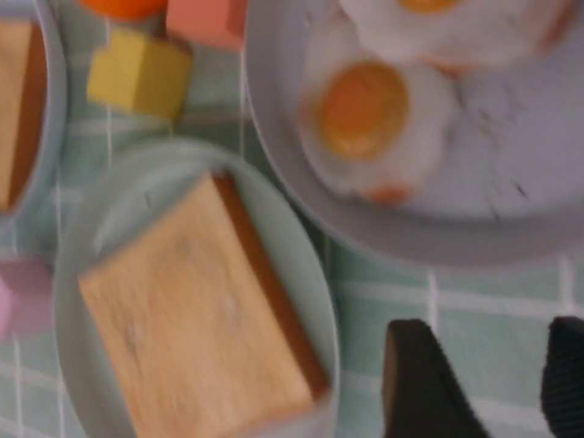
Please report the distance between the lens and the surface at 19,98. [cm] 35.0 cm
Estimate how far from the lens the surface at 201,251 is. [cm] 27.6 cm
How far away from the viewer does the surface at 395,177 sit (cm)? 23.5 cm
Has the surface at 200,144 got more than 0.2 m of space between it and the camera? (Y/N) Y
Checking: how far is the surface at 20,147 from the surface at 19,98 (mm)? 32 mm
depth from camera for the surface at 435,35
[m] 0.232 m
